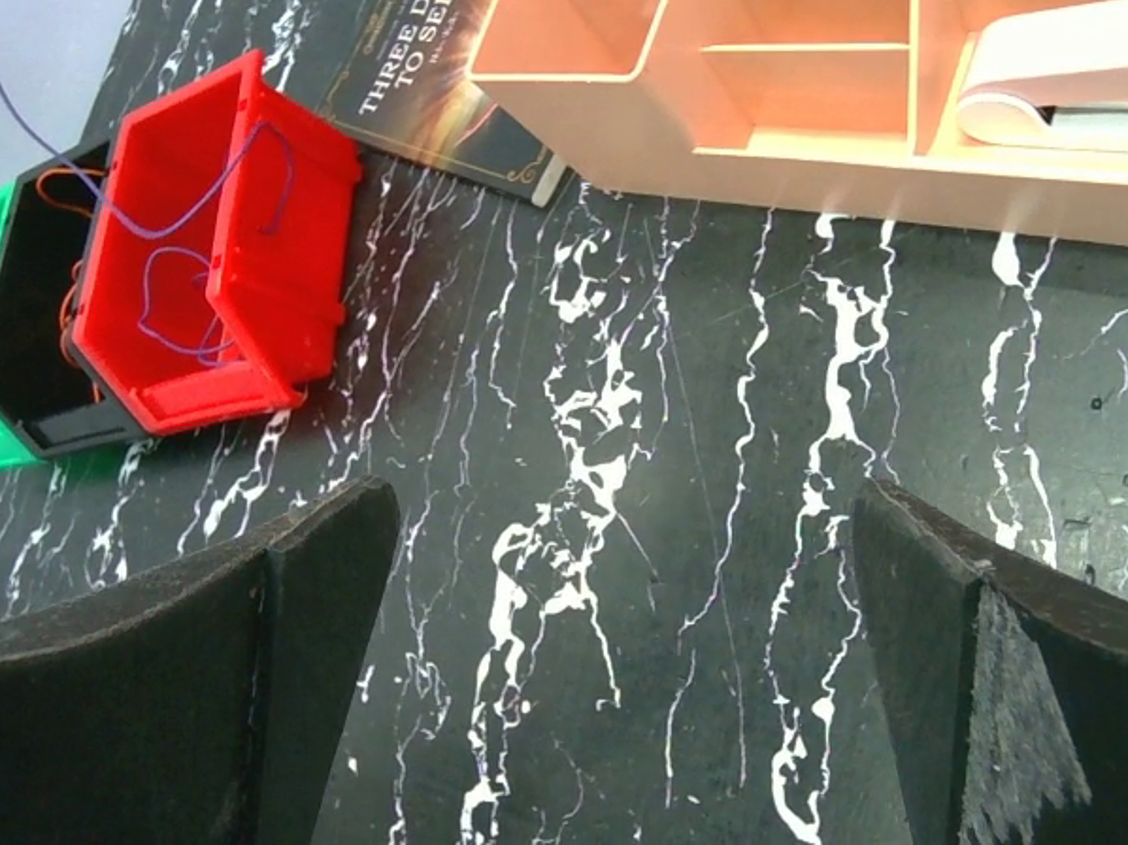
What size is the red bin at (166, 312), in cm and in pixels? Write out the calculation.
Physical size: about 19.9 cm
Edge pixels: (187, 429), (261, 57)
Apparent size = sqrt((261 - 187)^2 + (429 - 57)^2) = 379 px
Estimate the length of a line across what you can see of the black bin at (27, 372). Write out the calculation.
Physical size: about 16.6 cm
Edge pixels: (11, 200), (66, 453)
Apparent size = sqrt((66 - 11)^2 + (453 - 200)^2) = 259 px
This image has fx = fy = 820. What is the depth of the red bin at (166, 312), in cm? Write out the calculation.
Distance from the camera = focal length * physical size / apparent size = 820 * 19.9 / 379 = 43.1 cm
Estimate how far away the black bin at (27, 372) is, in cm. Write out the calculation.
Distance from the camera = focal length * physical size / apparent size = 820 * 16.6 / 259 = 52.6 cm
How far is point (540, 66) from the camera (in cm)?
33.9
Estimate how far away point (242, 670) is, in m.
0.094
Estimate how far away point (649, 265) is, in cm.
35.6
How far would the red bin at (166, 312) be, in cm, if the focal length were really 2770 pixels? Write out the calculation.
Distance from the camera = focal length * physical size / apparent size = 2770 * 19.9 / 379 = 145.4 cm
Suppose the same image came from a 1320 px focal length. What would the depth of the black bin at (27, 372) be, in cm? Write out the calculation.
Distance from the camera = focal length * physical size / apparent size = 1320 * 16.6 / 259 = 84.6 cm
